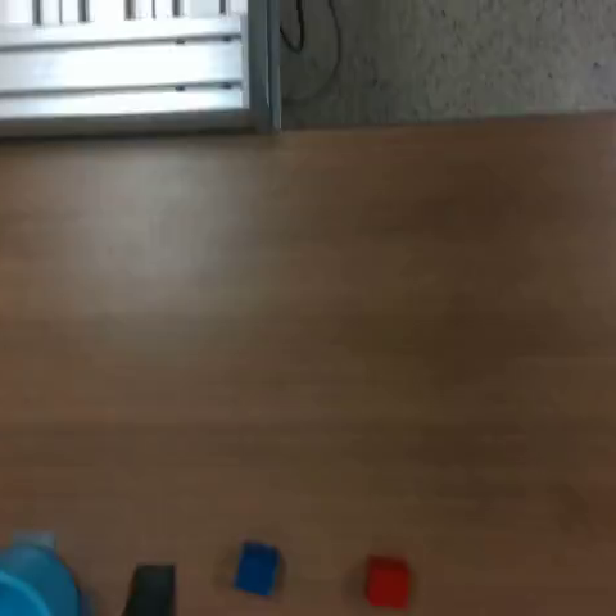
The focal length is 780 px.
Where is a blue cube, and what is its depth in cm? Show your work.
Pixel: (259, 558)
Opposite edges: (239, 564), (276, 573)
Span in the image = √((276 − 239)² + (573 − 564)²) = 38 px
Actual span ≈ 2.5 cm
Distance = focal length × actual span / span in the image = 780 × 2.5 / 38 = 51.3 cm
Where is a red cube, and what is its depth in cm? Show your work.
Pixel: (388, 574)
Opposite edges: (367, 581), (409, 585)
Span in the image = √((409 − 367)² + (585 − 581)²) = 42 px
Actual span ≈ 2.8 cm
Distance = focal length × actual span / span in the image = 780 × 2.8 / 42 = 52.0 cm
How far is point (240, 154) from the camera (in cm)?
55.3
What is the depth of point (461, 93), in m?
1.258
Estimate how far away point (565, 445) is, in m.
0.537
